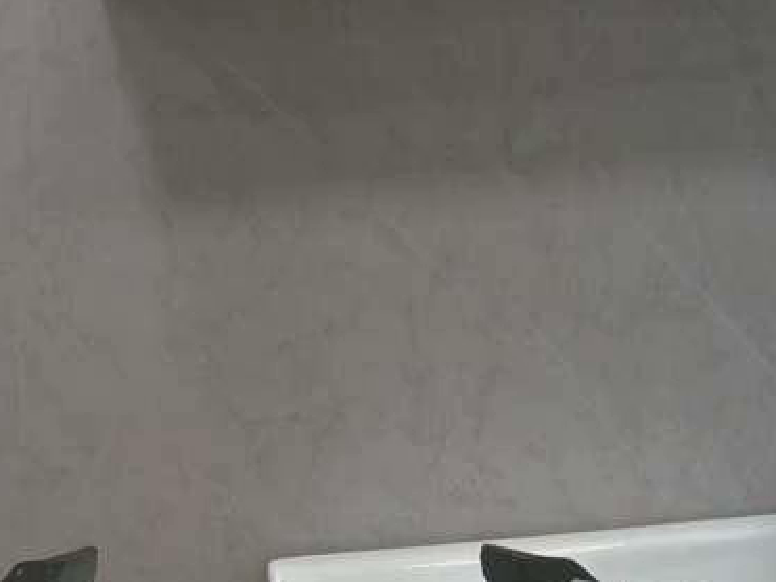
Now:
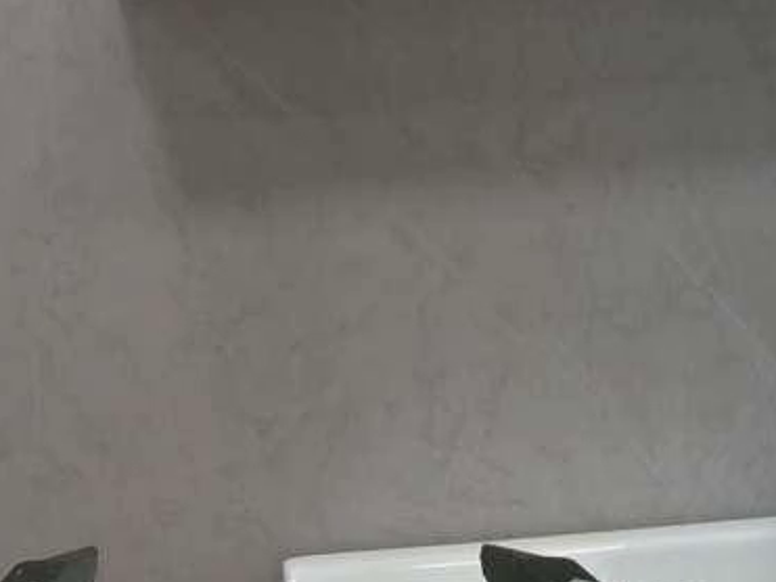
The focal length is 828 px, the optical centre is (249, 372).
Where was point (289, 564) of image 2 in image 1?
[274, 565]
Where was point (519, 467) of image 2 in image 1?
[507, 468]
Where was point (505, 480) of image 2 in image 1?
[493, 480]
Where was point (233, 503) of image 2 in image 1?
[220, 504]
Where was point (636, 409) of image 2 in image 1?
[624, 409]
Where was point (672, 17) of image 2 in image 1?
[659, 16]
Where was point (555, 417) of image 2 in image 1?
[543, 417]
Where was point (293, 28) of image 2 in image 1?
[279, 27]
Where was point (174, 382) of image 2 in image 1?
[160, 383]
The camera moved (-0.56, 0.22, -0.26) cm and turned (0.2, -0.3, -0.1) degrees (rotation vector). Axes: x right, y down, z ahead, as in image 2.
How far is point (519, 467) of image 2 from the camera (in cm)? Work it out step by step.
Match in image 1: (507, 468)
Lens distortion: small
With the camera's turn undone = (507, 468) rotated by (-0.2, 0.3, 0.1) degrees = (512, 472)
Disparity in x = 512 − 519 = -7 px, too small to triangulate
Depth ≈ 56.0 cm
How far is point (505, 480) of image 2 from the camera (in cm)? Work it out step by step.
Match in image 1: (493, 480)
Lens distortion: small
With the camera's turn undone = (493, 480) rotated by (-0.2, 0.3, 0.1) degrees = (498, 484)
Disparity in x = 498 − 505 = -7 px, too small to triangulate
Depth ≈ 56.1 cm
